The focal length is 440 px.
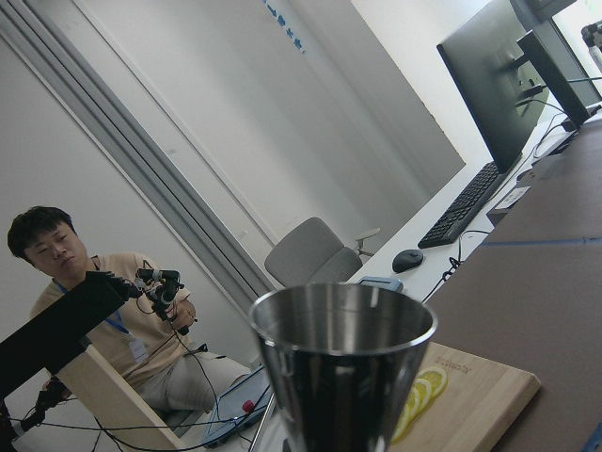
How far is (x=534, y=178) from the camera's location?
1028 millimetres

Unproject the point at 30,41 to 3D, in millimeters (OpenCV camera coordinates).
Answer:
(-407, -280, 653)

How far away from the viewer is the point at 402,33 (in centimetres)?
234.8

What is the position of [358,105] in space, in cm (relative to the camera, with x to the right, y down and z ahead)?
(34.4, -73.5, 262.5)

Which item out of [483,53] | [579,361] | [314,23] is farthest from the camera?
[314,23]

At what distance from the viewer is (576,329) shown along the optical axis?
51.8 cm

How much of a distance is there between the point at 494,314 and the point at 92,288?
0.994 meters

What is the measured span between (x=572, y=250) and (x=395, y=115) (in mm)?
2013

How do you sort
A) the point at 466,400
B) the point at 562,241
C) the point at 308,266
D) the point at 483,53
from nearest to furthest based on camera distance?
the point at 466,400 < the point at 562,241 < the point at 483,53 < the point at 308,266

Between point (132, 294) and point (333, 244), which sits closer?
point (132, 294)

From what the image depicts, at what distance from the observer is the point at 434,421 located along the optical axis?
522 millimetres

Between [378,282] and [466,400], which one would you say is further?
[378,282]

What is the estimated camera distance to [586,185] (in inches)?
30.48

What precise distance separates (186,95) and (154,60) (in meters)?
0.266

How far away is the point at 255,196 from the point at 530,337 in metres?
2.266

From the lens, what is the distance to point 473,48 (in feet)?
3.206

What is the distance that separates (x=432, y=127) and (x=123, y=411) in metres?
2.013

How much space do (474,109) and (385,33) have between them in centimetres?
157.1

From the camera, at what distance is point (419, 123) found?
246.1cm

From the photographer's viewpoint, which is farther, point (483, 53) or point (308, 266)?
point (308, 266)

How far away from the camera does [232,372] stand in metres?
1.474

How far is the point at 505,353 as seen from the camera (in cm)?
56.3

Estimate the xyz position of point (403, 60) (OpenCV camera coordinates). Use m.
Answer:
(0.542, -0.894, 2.332)
